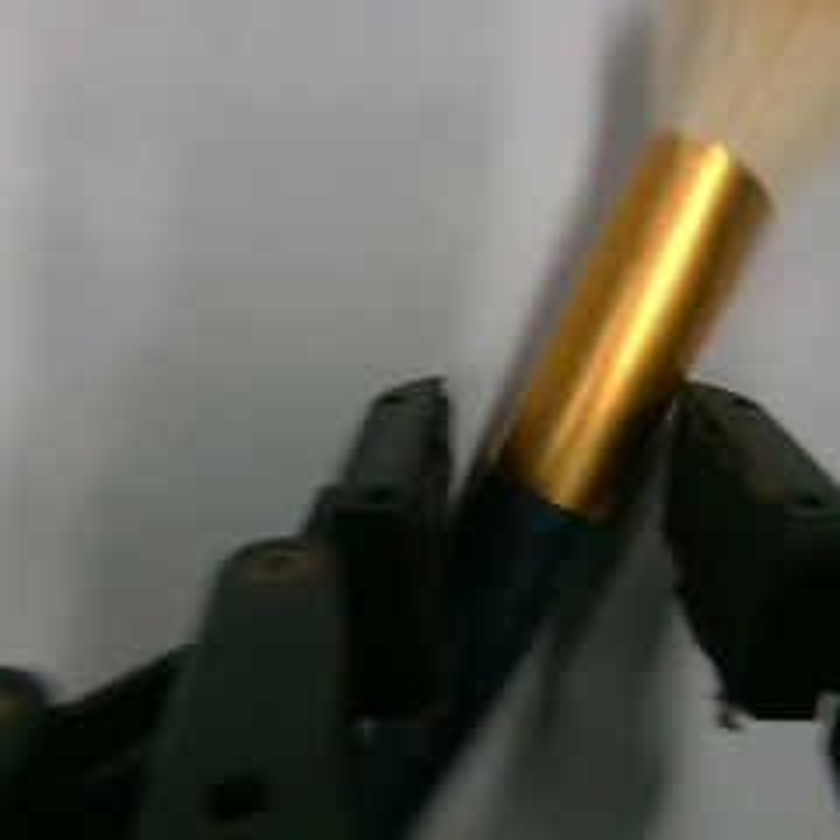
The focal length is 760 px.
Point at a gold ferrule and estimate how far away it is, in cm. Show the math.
Position in the image: (656, 281)
Edge pixels: (540, 496), (726, 151)
Span in pixels = √((726 - 540)² + (496 - 151)²) = 392 px
True span ≈ 4.8 cm
Distance = focal length · true span / span in pixels = 760 · 4.8 / 392 = 9.3 cm
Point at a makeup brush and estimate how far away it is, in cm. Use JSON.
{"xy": [775, 68], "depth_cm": 9.8}
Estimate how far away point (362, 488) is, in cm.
7.5
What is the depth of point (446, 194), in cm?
11.3
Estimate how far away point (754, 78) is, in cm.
9.8
